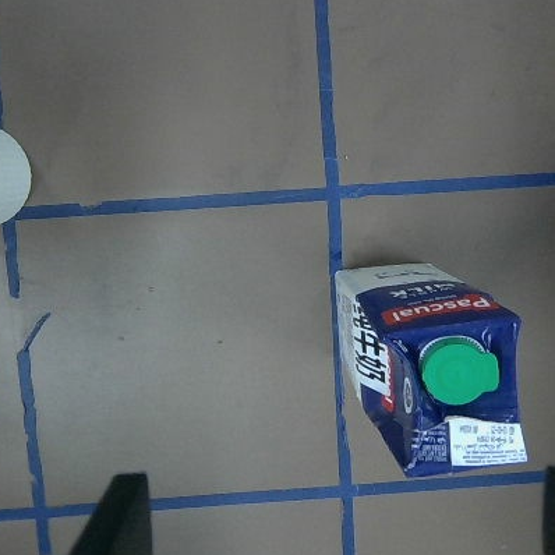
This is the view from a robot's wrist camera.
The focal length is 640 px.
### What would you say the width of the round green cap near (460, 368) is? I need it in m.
approximately 0.036 metres

